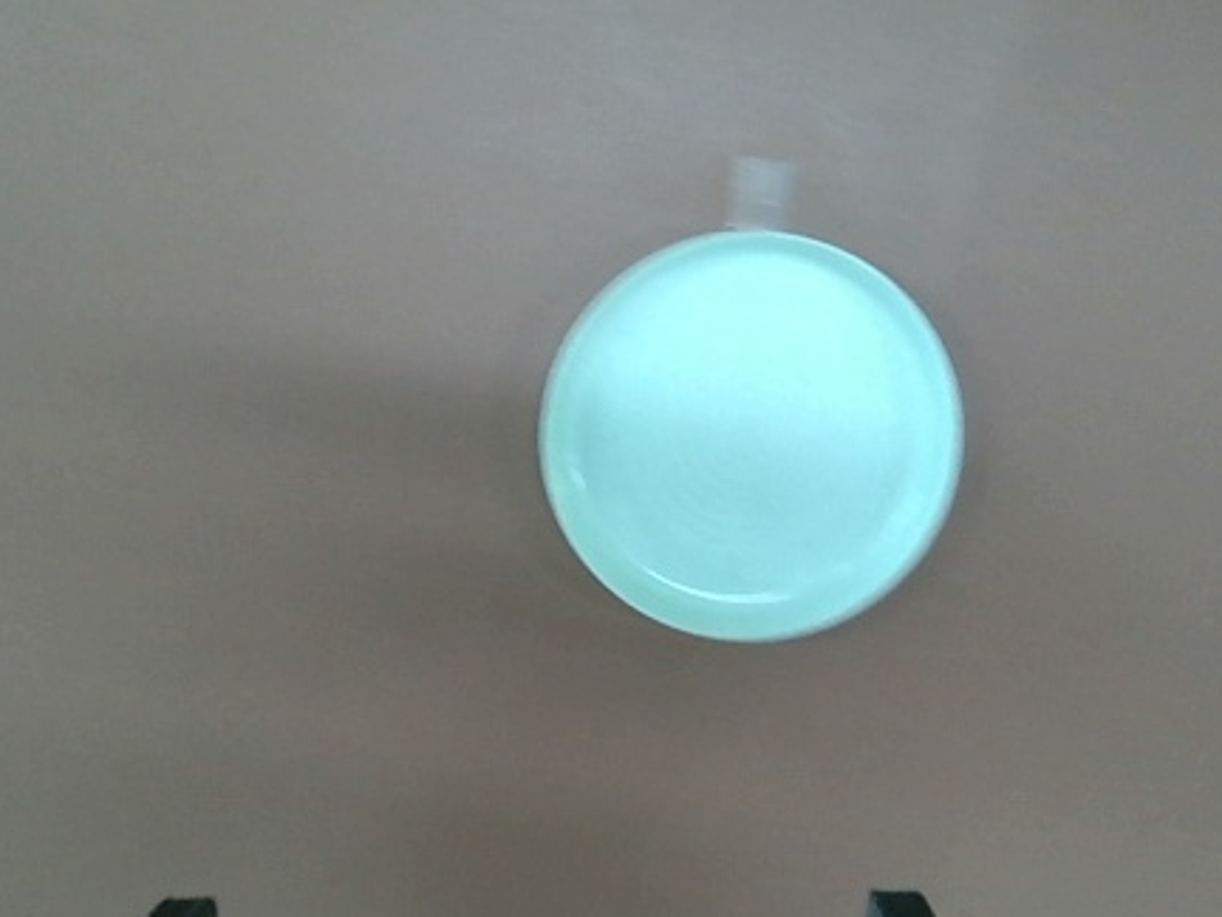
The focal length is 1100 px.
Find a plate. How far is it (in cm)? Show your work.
Position in the image: (751, 408)
Edges: (541, 437), (960, 437)
Apparent size = 960 − 541 = 419 px
Real size ≈ 18.7 cm
Depth = focal length × real size ÷ apparent size = 1100 × 18.7 ÷ 419 = 49.1 cm
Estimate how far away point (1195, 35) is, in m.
0.457
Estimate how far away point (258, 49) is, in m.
0.463
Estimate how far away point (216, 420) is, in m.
0.501
